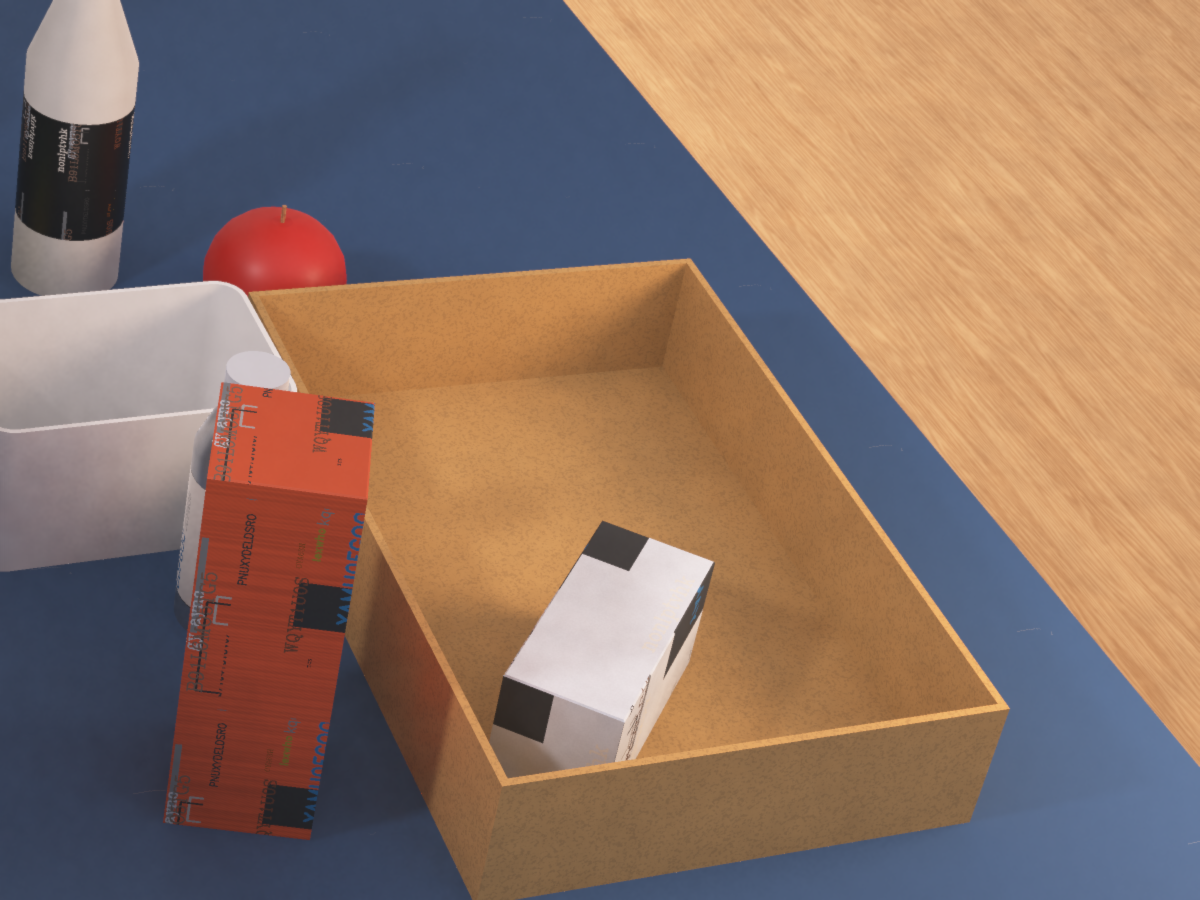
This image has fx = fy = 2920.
In the real scene, the spot at (1039, 329) and the box near (268, 609) are separated by 1.83 m, point to point.
The distance between the lens and the box near (268, 609) is 1.25 m.
The segment joining the spot at (294, 826) and the spot at (103, 105) has a length of 0.45 m.
From where the picture was taken, the spot at (103, 105) is about 1.57 m away.
Comparing the spot at (725, 150) and the spot at (692, 429), the smaller distance from the camera belongs to the spot at (692, 429).
For the spot at (1039, 329) versus the spot at (1070, 852), the deeper object is the spot at (1039, 329).
The scene depth at the spot at (294, 826) is 1.33 m.
